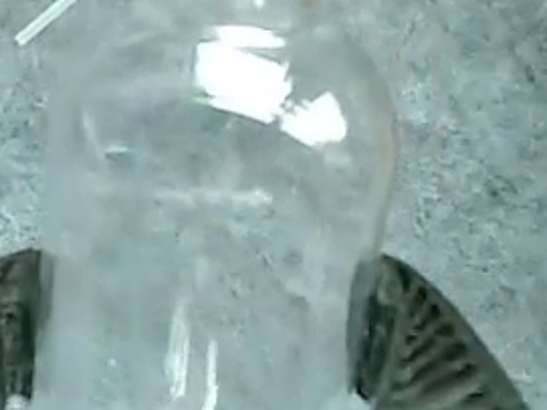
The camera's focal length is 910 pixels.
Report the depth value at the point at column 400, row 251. Looks like 10.0 in.
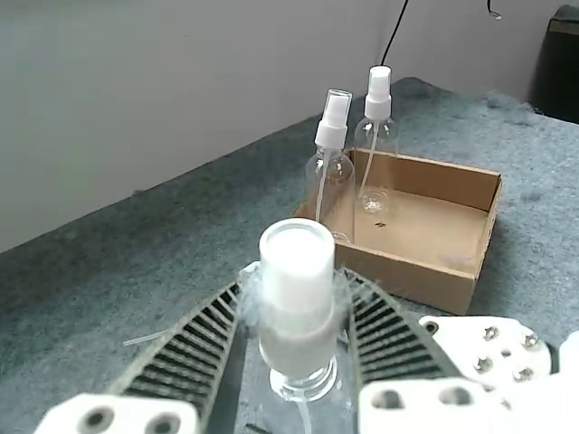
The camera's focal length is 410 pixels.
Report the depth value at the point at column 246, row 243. Looks like 15.8 in.
